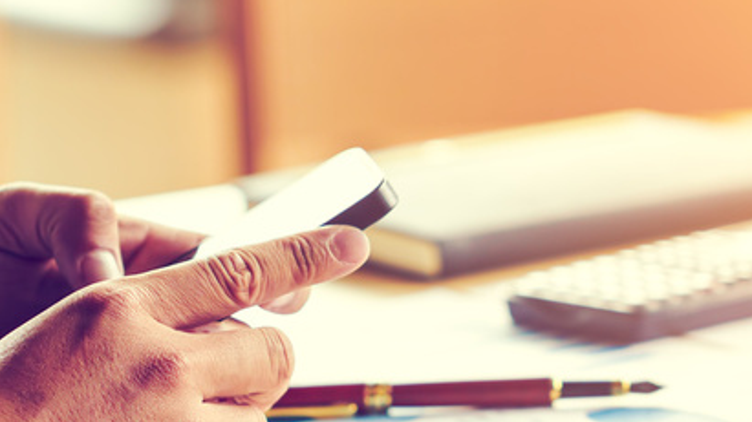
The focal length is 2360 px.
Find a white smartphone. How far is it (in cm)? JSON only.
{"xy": [313, 203], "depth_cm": 70.7}
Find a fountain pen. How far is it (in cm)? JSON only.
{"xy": [451, 395], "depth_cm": 74.7}
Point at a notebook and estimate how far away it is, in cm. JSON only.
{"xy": [584, 189], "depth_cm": 96.9}
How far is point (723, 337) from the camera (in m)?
0.823
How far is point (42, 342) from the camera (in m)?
0.632
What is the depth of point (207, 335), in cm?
65.3
